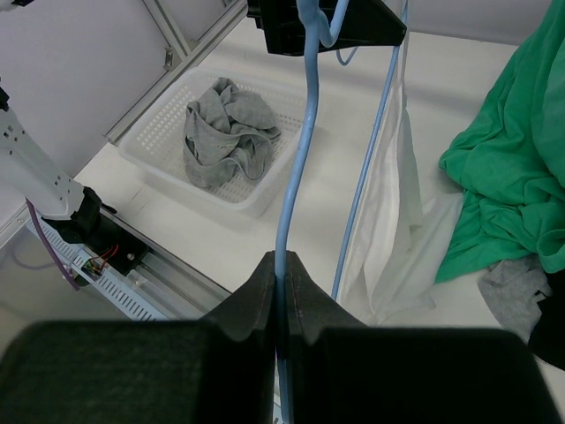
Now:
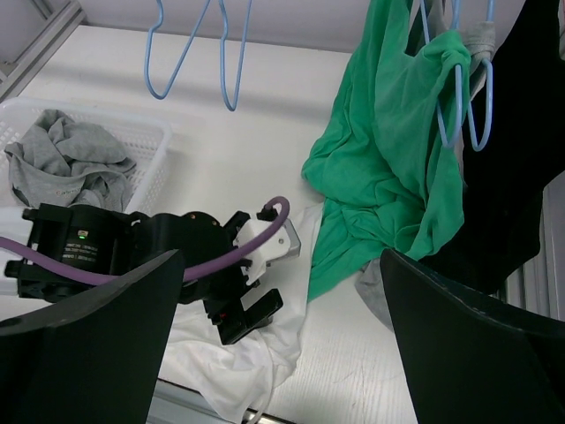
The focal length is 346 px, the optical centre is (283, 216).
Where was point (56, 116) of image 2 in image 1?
[227, 83]
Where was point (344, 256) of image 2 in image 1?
[472, 250]
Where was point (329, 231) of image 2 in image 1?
[464, 223]
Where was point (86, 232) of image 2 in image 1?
moved
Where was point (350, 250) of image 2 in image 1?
[480, 245]
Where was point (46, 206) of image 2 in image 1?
moved
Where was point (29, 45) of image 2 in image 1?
[210, 27]
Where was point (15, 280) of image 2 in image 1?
moved
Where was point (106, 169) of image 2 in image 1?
[257, 133]
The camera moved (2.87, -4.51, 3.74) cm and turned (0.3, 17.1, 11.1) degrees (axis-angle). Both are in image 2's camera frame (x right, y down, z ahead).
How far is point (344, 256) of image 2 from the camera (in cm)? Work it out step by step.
Same point in image 1: (472, 250)
Lens distortion: small
Corrected for the turn = (472, 250) rotated by (-0.3, -17.1, -11.1) degrees = (357, 224)
Shift in y = 224 - 256 = -32 px
Pixels from centre = 224 - 216 = 8 px
Depth = (focal length * move down - pixels from centre * move ahead) / shift = (346 * (-4.51) - 8 * 3.74) / (-32) = (-1560.46 - 29.92) / (-32) = -1590.38 / (-32) = 49.7 cm
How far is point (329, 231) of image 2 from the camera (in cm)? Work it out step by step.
Same point in image 1: (464, 223)
Lens distortion: small
Corrected for the turn = (464, 223) rotated by (-0.3, -17.1, -11.1) degrees = (346, 202)
Shift in y = 202 - 231 = -29 px
Pixels from centre = 202 - 216 = -14 px
Depth = (focal length * move down - pixels from centre * move ahead) / shift = (346 * (-4.51) - (-14) * 3.74) / (-29) = (-1560.46 - (-52.36)) / (-29) = -1508.1 / (-29) = 52.0 cm
